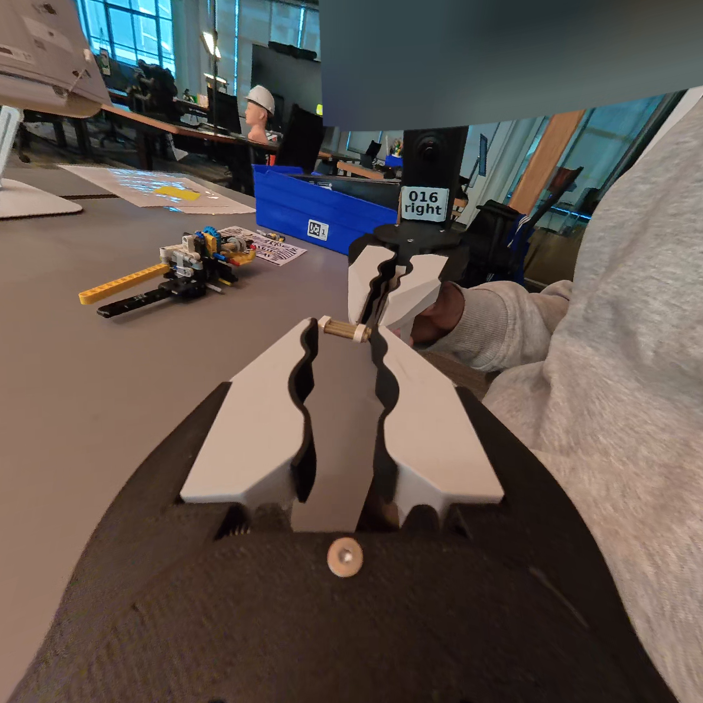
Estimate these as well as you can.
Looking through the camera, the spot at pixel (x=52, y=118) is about 324 cm away.
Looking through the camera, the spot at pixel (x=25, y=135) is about 314 cm away.
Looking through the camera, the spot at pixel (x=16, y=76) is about 32 cm away.
